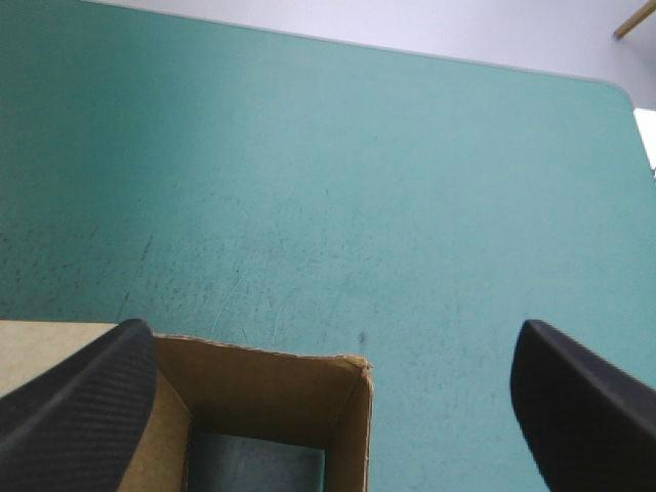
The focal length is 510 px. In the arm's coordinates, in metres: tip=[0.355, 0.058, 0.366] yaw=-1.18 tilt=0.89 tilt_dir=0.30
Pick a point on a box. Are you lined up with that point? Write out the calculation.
Box: pixel (303, 400)
Spot straight below the gripper: (278, 463)
Offset right in the picture ≈ 0.009 m
Offset up in the picture ≈ 0.023 m
Picture right, in the arm's axes = (cos(yaw), sin(yaw)) = (cos(-1.18), sin(-1.18)) = (0.381, -0.925)
Picture up, in the arm's axes = (-sin(yaw), cos(yaw)) = (0.925, 0.381)
Move = offset right * picture right + offset up * picture up = 0.009 * (0.381, -0.925) + 0.023 * (0.925, 0.381) = (0.025, 0.000) m
Goal = tip + move = (0.355, 0.058) + (0.025, 0.000) = (0.380, 0.058) m
Distance to move = sqrt(0.025^2 + 0.000^2) = 0.025 m
Lined up (within 0.02 m)? 0.025 >= 0.02, so no
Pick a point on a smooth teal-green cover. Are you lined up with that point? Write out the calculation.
Smooth teal-green cover: pixel (236, 185)
Spot straight below the gripper: (278, 463)
Offset right in the picture ≈ -0.054 m
Offset up in the picture ≈ 0.233 m
Picture right, in the arm's axes = (cos(yaw), sin(yaw)) = (cos(-1.18), sin(-1.18)) = (0.381, -0.925)
Picture up, in the arm's axes = (-sin(yaw), cos(yaw)) = (0.925, 0.381)
Move = offset right * picture right + offset up * picture up = -0.054 * (0.381, -0.925) + 0.233 * (0.925, 0.381) = (0.195, 0.139) m
Goal = tip + move = (0.355, 0.058) + (0.195, 0.139) = (0.550, 0.197) m
Distance to move = sqrt(0.195^2 + 0.139^2) = 0.239 m
Lined up (within 0.02 m)? 0.239 >= 0.02, so no
